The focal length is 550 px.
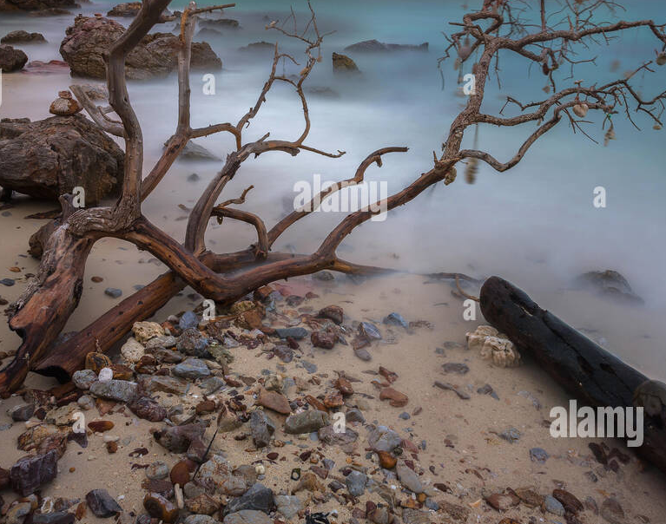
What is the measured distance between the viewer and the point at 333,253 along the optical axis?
19.8 ft

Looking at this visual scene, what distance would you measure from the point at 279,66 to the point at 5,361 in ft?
59.5

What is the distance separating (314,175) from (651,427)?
24.2ft

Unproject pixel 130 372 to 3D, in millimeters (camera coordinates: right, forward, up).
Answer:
(-1531, 4257, -830)

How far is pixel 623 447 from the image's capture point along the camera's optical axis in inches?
167

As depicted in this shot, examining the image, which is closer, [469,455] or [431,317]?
[469,455]

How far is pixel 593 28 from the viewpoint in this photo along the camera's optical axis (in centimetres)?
511

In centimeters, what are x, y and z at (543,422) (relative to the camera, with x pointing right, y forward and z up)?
(169, 448, -128)

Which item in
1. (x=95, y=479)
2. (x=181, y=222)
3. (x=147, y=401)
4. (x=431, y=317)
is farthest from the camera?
(x=181, y=222)

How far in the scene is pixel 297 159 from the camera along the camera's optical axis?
1085 cm

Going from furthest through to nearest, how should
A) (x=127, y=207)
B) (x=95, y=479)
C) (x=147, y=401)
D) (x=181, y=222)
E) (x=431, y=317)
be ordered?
(x=181, y=222)
(x=431, y=317)
(x=127, y=207)
(x=147, y=401)
(x=95, y=479)

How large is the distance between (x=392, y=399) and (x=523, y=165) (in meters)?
8.48

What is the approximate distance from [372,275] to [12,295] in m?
3.78

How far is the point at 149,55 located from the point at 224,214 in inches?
460

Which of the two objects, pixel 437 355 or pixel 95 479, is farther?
pixel 437 355

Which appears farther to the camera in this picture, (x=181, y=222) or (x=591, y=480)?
(x=181, y=222)

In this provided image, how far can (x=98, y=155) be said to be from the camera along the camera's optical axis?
25.2 feet

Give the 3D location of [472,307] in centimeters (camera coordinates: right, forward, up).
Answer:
(151, 600, -48)

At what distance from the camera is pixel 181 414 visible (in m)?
3.96

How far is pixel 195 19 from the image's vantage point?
225 inches

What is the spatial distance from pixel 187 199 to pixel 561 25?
5.66 metres

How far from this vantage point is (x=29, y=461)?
3.26m

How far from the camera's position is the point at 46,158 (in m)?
6.88
